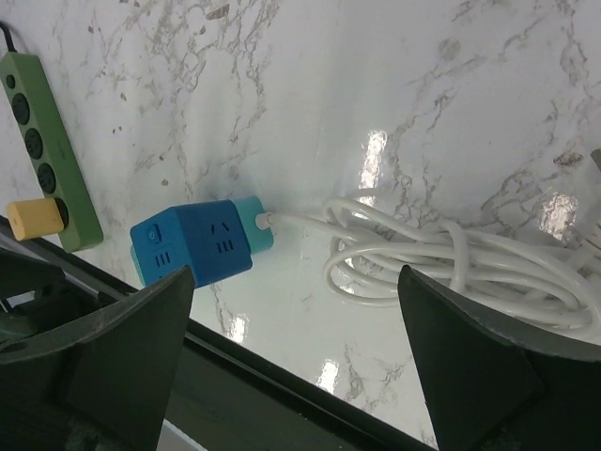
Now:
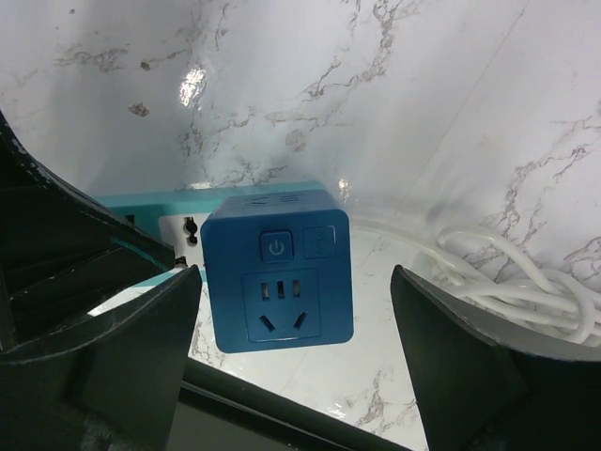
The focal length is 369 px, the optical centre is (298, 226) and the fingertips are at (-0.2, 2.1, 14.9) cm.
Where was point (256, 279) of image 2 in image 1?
[152, 255]
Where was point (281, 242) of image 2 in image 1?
[152, 231]
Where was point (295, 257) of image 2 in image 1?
[162, 238]
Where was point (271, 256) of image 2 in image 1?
[151, 240]
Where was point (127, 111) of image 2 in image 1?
[160, 185]
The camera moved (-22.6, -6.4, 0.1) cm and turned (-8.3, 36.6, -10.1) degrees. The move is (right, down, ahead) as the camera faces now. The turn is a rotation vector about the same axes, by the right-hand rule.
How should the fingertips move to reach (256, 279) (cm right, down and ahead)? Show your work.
Match in image 1: (152, 255)
Lens distortion: small
Corrected for the turn = (152, 255) rotated by (8.3, -36.6, 10.1) degrees = (-298, 122)
Shift in x = -298 − 256 = -554 px
Pixels from centre = -298 − 298 = -596 px
Depth = (focal length × move right − pixels from centre × move ahead) / shift = (369 × (-22.6) − (-596) × 0.1) / (-554) = (-8339.4 − (-59.6)) / (-554) = -8279.8 / (-554) = 14.9 cm
Right of the camera = (x − centre x) × depth / focal length = (256 − 298) × 14.9 / 369 = -1.7 cm
Down from the camera = (y − centre y) × depth / focal length = (279 − 226) × 14.9 / 369 = 2.1 cm
Offset = (right, down, depth) − fingertips = (-1.7, 2.1, 14.9) − (-0.2, 2.1, 14.9) = (-1.5, 0.0, 0.0) cm
Between the fingers? yes
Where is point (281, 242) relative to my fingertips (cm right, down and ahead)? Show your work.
Match in image 1: (152, 231)
Lens distortion: small
Corrected for the turn = (152, 231) rotated by (8.3, -36.6, 10.1) degrees = (-295, 79)
Shift in x = -295 − 281 = -576 px
Pixels from centre = -295 − 298 = -593 px
Depth = (focal length × move right − pixels from centre × move ahead) / shift = (369 × (-22.6) − (-593) × 0.1) / (-576) = (-8339.4 − (-59.3)) / (-576) = -8280.1 / (-576) = 14.4 cm
Right of the camera = (x − centre x) × depth / focal length = (281 − 298) × 14.4 / 369 = -0.7 cm
Down from the camera = (y − centre y) × depth / focal length = (242 − 226) × 14.4 / 369 = 0.6 cm
Offset = (right, down, depth) − fingertips = (-0.7, 0.6, 14.4) − (-0.2, 2.1, 14.9) = (-0.5, -1.5, -0.5) cm
Between the fingers? maybe
